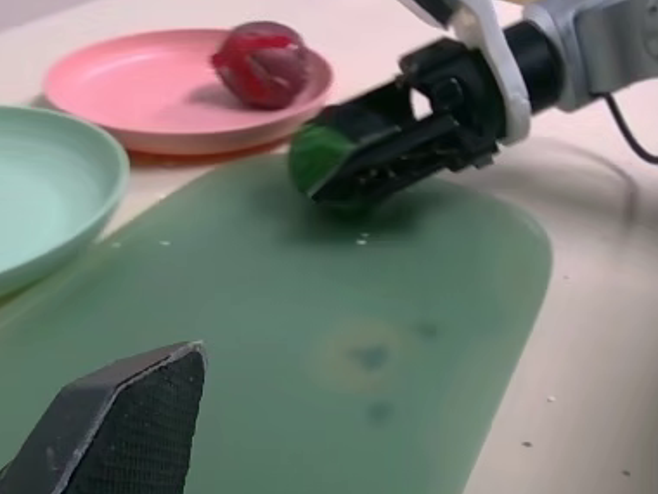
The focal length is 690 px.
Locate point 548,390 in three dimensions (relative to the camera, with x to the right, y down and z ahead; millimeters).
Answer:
(88, 58, 265)

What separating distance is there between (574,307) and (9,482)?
284 mm

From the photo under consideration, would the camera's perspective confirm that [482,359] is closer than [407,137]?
Yes

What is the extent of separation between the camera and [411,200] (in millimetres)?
382

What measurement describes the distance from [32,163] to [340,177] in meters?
0.189

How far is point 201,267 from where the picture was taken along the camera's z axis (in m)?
0.330

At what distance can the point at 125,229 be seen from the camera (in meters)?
0.360

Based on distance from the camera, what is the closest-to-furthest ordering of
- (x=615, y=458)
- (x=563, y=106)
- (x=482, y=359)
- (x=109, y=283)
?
(x=615, y=458) < (x=482, y=359) < (x=109, y=283) < (x=563, y=106)

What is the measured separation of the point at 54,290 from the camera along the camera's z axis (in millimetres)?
317

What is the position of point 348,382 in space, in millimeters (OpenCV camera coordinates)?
(8, 53, 266)

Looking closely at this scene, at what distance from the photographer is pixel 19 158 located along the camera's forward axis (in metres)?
0.410

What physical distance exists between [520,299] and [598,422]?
0.249ft

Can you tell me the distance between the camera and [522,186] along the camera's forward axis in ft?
1.323

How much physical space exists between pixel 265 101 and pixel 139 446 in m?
0.419

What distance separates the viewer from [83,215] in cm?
36.3

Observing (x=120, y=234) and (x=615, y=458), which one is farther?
(x=120, y=234)

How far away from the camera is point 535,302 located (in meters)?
0.311

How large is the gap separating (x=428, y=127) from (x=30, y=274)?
0.634ft

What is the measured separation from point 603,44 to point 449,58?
0.275 ft

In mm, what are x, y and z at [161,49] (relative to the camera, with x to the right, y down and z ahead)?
(-128, -152, 554)

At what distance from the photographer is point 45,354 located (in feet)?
0.918

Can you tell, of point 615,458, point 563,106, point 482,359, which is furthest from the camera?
point 563,106
